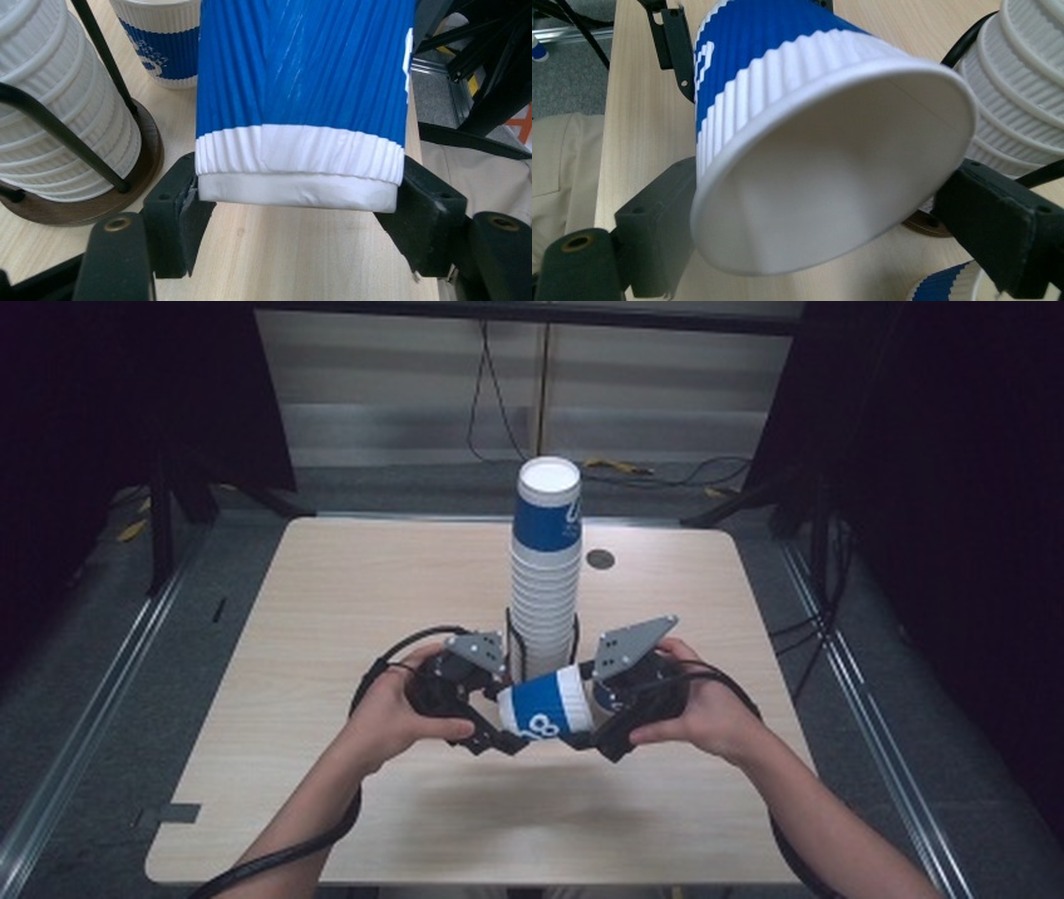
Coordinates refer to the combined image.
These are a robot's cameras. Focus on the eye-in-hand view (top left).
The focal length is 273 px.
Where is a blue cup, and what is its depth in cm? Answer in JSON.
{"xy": [301, 76], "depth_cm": 6.1}
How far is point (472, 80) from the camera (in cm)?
130.3
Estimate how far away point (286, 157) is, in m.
0.062
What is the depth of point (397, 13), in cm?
6.4
